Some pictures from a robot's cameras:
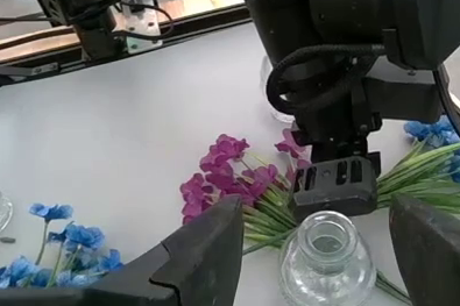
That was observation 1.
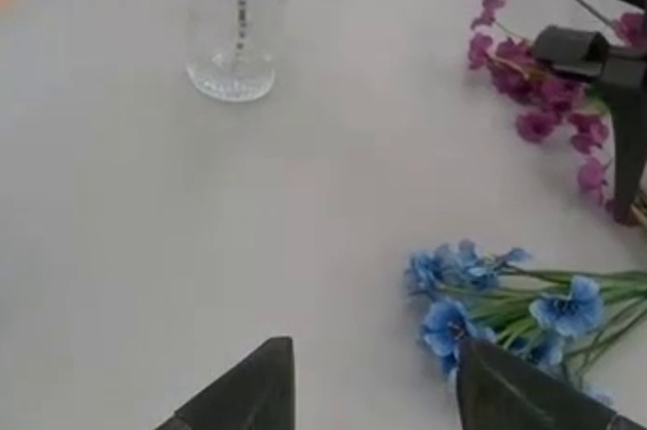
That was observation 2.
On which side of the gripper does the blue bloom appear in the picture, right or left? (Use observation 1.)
left
